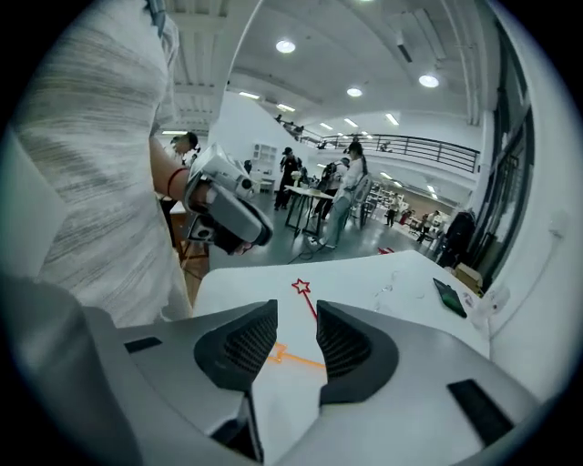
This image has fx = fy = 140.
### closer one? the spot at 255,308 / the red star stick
the spot at 255,308

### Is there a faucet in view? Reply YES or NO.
NO

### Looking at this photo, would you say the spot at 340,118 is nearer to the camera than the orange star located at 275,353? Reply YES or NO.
NO

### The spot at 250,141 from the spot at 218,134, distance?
1.06 m

